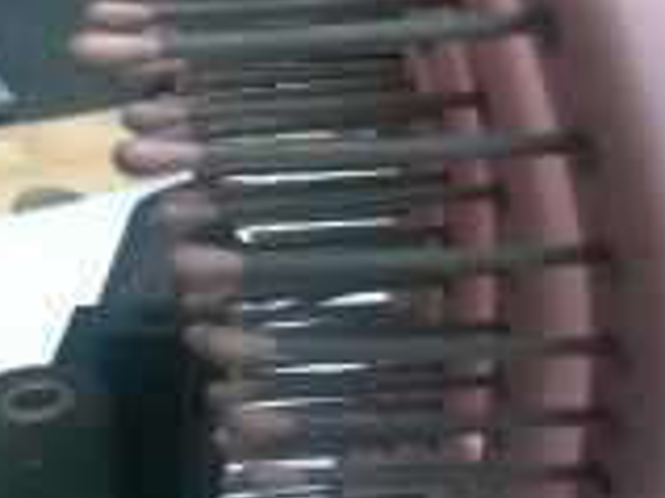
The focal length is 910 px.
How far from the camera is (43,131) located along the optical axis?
546mm

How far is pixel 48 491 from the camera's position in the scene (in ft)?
0.20

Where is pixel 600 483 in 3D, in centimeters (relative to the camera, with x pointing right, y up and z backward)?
(1.8, -1.6, -6.4)

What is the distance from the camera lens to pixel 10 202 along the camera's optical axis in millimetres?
482

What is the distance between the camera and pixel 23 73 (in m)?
1.72

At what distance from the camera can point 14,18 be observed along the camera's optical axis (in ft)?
6.13

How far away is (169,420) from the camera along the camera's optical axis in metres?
0.08

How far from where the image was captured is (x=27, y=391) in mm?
74

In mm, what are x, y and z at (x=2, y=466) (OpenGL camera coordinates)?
(-24, -16, -64)

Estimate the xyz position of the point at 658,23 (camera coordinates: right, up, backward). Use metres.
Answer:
(0.018, 0.012, -0.051)

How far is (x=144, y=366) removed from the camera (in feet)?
0.27

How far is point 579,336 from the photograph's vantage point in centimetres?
6.1
